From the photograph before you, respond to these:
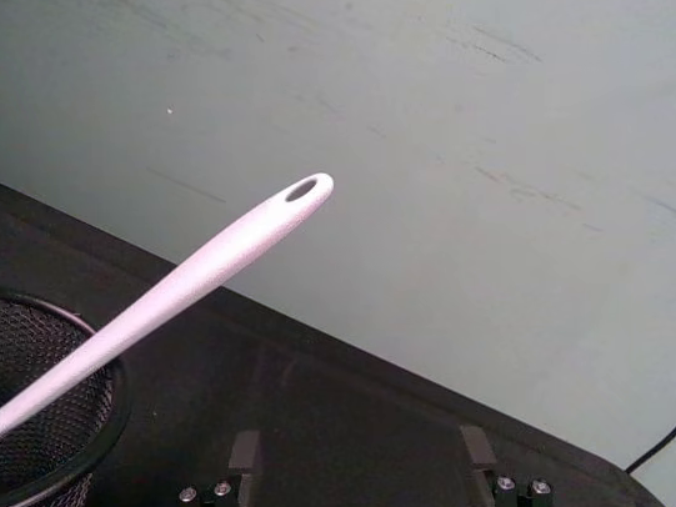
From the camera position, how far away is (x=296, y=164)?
0.68 metres

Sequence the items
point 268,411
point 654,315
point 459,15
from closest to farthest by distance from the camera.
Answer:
1. point 268,411
2. point 459,15
3. point 654,315

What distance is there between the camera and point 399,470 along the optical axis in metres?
0.34

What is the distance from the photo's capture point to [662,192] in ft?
2.09

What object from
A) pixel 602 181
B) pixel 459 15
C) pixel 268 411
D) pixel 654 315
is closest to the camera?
pixel 268 411

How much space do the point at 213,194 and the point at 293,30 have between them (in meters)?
0.25

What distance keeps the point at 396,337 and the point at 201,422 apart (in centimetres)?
47.9

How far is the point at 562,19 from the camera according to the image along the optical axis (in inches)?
22.87

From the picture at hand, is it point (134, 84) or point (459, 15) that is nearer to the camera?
point (459, 15)

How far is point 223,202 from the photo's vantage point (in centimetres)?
71.4

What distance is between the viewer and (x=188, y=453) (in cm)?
29.3

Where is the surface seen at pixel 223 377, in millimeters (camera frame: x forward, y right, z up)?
(339, -80, -87)

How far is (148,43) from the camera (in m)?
0.65

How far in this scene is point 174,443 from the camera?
11.60 inches

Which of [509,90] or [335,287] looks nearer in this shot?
[509,90]

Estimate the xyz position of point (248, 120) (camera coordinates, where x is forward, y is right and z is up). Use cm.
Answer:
(66.7, -12.2, 18.0)

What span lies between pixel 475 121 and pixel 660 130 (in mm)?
222

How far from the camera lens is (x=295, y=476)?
311 mm

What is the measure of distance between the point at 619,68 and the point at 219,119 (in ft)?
1.65

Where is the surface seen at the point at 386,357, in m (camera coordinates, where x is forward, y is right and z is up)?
(0.769, 0.076, -0.163)

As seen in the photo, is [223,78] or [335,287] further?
[335,287]

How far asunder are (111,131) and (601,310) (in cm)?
74.3

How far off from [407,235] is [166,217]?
14.12 inches
